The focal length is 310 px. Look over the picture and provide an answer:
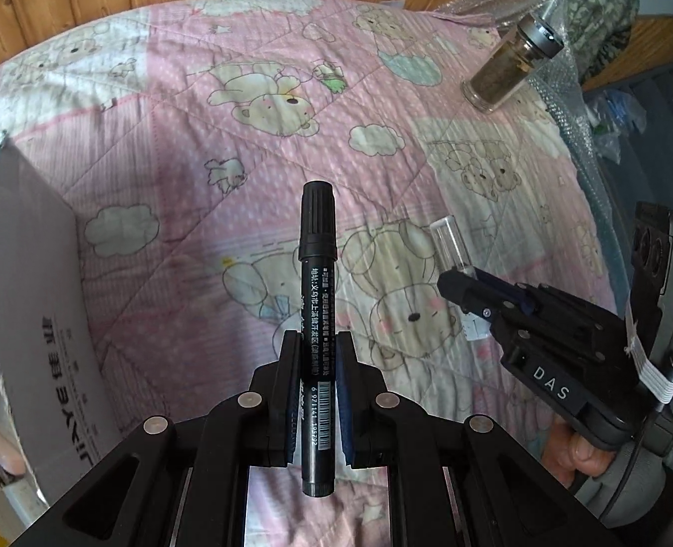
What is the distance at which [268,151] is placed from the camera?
25.6cm

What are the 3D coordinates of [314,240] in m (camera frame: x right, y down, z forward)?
(-0.009, -0.013, 0.120)

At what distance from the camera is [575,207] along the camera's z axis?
0.433 m

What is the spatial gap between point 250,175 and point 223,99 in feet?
0.315

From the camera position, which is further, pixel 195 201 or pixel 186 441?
pixel 195 201

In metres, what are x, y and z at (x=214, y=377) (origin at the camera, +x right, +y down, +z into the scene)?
(-0.087, 0.076, 0.202)

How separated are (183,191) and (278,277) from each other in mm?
106

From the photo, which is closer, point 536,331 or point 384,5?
point 536,331

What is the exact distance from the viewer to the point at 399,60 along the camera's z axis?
0.358 metres

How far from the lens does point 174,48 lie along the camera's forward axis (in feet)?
0.807

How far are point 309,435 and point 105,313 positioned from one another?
0.181m

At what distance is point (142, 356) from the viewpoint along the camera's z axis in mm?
186

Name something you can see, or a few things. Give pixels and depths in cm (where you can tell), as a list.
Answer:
- open white cardboard box (40, 299)
- black marker pen (317, 279): 11.8 cm
- pink quilt (270, 139): 26.0 cm

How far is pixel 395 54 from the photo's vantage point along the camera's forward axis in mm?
359

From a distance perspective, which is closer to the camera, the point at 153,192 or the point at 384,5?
the point at 153,192

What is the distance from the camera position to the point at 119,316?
0.186 metres

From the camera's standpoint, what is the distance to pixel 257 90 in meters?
0.268

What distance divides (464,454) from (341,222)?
21.9cm
